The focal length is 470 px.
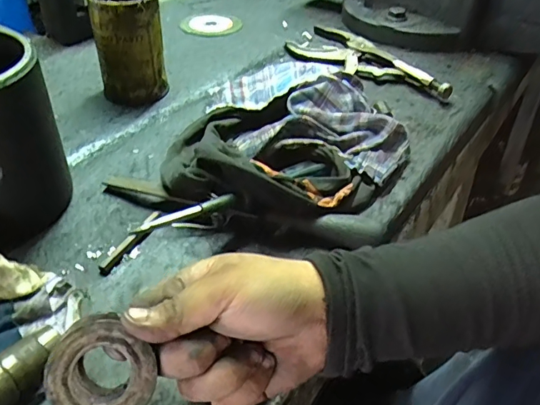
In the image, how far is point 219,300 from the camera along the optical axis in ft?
0.77

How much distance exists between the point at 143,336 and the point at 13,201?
20.1 cm

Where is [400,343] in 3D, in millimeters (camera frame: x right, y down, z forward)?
(72, 78, 258)

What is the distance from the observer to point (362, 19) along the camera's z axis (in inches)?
28.97

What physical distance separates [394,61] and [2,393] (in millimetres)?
546

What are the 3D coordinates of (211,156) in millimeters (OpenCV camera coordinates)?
(-47, -37, 383)

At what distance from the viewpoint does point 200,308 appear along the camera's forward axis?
23.7 centimetres

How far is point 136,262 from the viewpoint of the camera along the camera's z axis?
38.1 centimetres

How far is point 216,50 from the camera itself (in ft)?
2.26

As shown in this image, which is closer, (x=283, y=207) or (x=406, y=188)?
(x=283, y=207)

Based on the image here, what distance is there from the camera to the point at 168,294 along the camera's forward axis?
0.26 meters

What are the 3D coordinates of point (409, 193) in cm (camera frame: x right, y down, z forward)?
(13.2, -0.8, 44.2)

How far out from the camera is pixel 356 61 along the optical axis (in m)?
0.63

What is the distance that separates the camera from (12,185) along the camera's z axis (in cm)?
36.1

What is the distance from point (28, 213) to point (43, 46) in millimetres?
373

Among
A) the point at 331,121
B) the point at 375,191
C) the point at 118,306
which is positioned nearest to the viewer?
the point at 118,306

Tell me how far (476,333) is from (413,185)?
0.21 m

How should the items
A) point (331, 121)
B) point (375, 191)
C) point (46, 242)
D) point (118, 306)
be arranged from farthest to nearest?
point (331, 121) > point (375, 191) > point (46, 242) > point (118, 306)

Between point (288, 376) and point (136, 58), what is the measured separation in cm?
40.2

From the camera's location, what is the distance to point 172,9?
80.8cm

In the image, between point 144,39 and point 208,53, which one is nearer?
point 144,39

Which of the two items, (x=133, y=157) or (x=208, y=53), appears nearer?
(x=133, y=157)

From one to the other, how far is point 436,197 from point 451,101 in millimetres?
141
